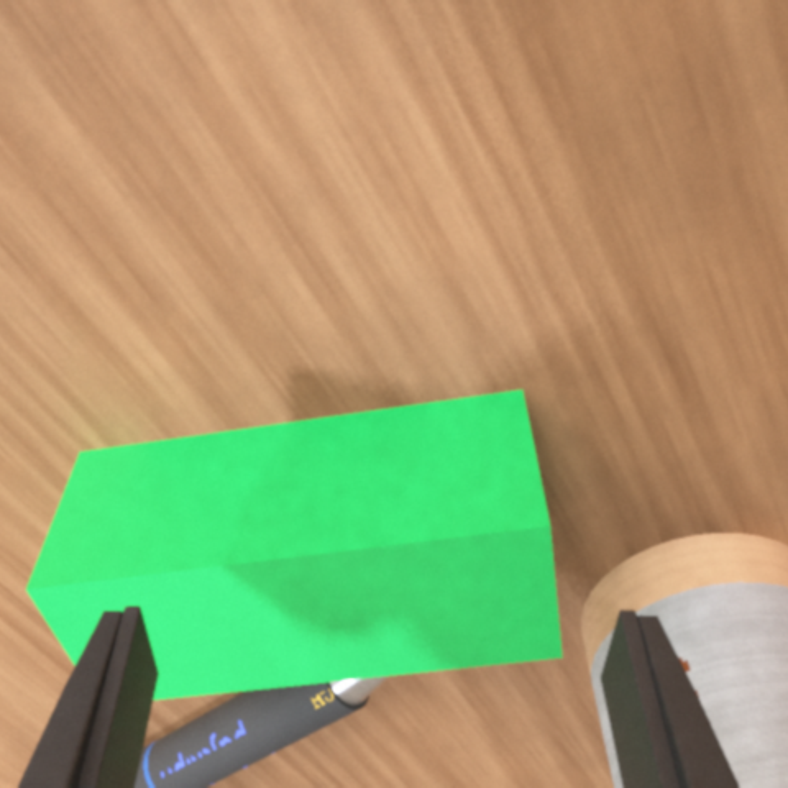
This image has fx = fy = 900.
**Question:** How far away does the block sit from the point where this was shot?
**Answer:** Close to 164 mm.

**Question:** Report the distance the marker lies ahead of the fingertips along the gripper's heading.
**Answer:** 46 mm.

**Question:** does the gripper's pointing line pass within 30 mm of the block
Reply YES or NO.
**Answer:** YES

